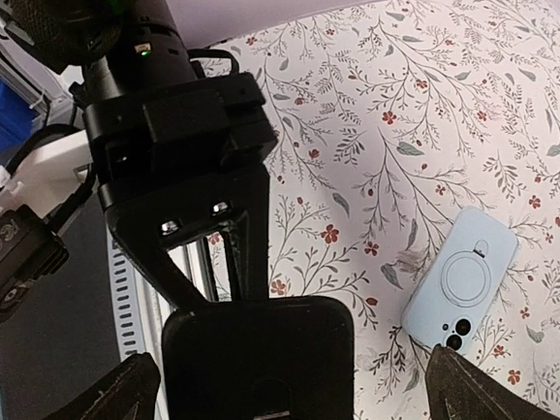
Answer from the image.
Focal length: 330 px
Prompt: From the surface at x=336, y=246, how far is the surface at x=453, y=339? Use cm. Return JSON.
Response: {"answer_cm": 15.3}

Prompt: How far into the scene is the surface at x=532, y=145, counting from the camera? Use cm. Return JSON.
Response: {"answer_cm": 32.8}

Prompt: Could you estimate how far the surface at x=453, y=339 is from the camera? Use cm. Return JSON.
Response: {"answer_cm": 26.9}

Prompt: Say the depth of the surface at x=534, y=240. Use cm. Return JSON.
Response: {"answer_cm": 29.2}

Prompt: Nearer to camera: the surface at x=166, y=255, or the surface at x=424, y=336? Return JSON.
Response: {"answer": "surface at x=166, y=255"}

